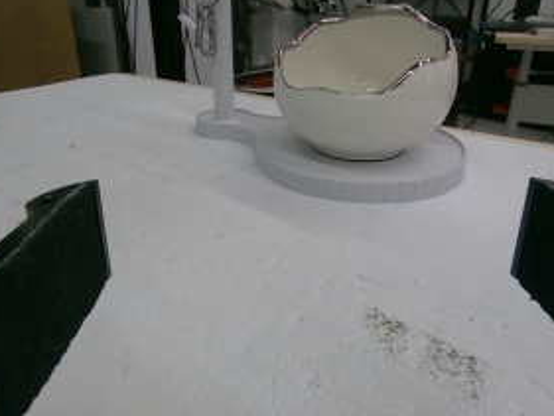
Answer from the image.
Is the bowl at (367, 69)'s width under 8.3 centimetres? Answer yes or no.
No.

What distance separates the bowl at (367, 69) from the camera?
Approximately 366 millimetres.

